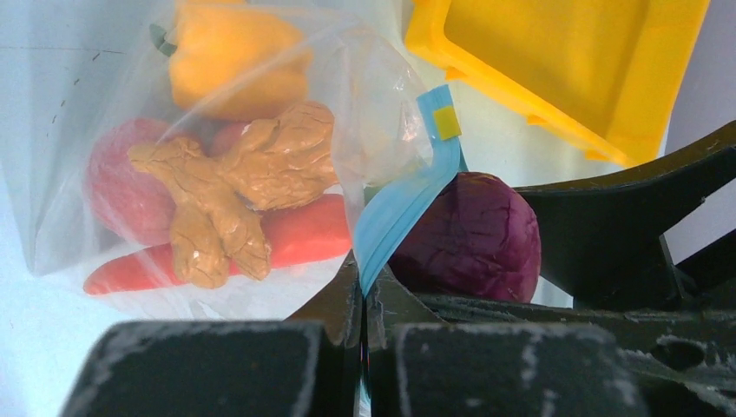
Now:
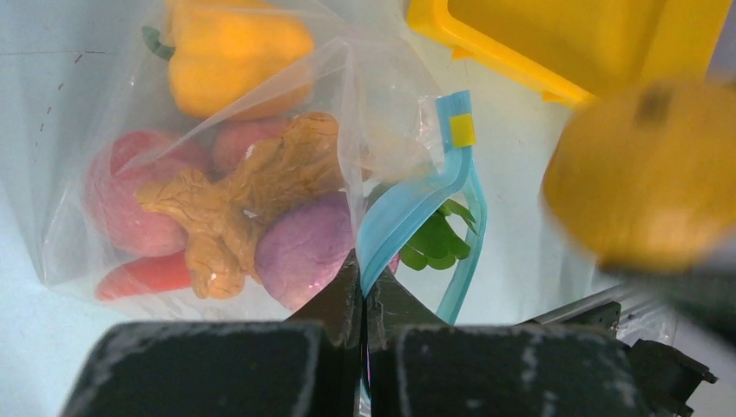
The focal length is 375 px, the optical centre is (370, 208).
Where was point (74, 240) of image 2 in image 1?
[72, 231]
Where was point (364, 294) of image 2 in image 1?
on the gripper
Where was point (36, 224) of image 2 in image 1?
[36, 213]
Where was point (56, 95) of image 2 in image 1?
[70, 89]
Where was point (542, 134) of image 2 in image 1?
[527, 155]
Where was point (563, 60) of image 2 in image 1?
[547, 87]
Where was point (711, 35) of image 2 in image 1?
[677, 73]
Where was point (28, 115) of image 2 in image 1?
[40, 107]
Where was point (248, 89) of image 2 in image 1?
[256, 93]
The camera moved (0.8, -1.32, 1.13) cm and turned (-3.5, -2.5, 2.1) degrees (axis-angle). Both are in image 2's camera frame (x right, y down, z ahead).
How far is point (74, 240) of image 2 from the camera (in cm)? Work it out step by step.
Match in image 1: (72, 231)
Lens distortion: small
With the camera's turn undone = (72, 231) rotated by (3.5, 2.5, -2.1) degrees = (99, 218)
Shift in x = 99 - 74 = 25 px
Pixels from centre = 99 - 370 = -271 px
Depth = (focal length · move right - pixels from centre · move ahead) / shift = (375 · 0.8 - (-271) · 1.13) / 25 = (300 - (-306.23)) / 25 = 606.23 / 25 = 24.2 cm
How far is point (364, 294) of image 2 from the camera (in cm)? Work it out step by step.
Match in image 1: it moves with the camera, so can't triangulate
Estimated depth ≈ 9.8 cm
